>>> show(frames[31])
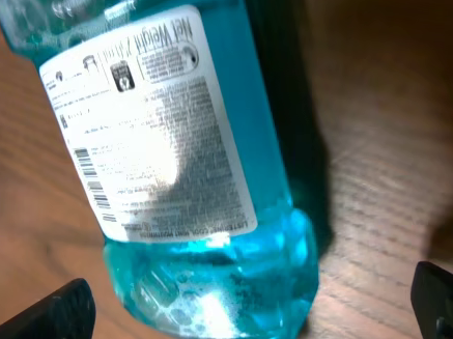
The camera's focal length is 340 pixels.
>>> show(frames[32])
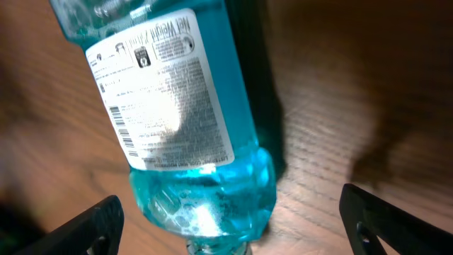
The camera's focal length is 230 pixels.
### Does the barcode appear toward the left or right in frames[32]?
left

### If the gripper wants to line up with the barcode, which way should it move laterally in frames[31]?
left

